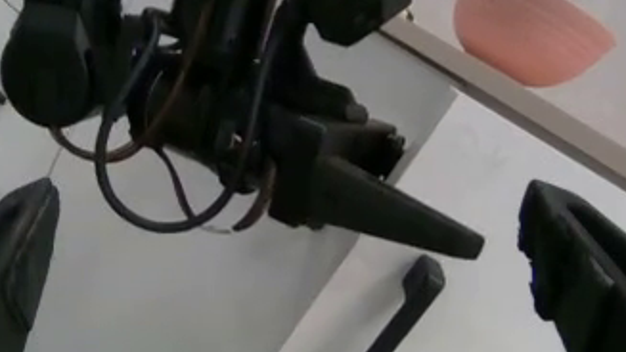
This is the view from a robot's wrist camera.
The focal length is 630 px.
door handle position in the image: x=383, y=335
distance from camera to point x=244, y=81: 32.4 cm
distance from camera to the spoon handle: Not visible
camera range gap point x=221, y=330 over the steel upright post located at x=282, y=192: No steel upright post in view
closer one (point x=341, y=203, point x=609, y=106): Point x=341, y=203
